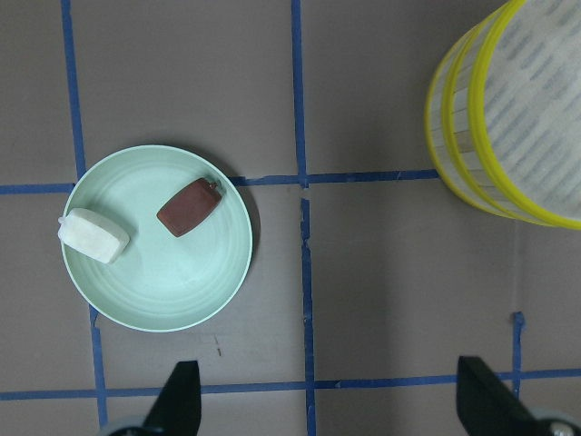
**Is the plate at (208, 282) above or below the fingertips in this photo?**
In the photo, the plate at (208, 282) is above the fingertips.

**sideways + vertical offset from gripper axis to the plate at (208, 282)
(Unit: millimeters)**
Go 109 mm left and 47 mm down.

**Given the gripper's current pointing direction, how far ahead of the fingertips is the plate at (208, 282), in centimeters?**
30 cm or so.

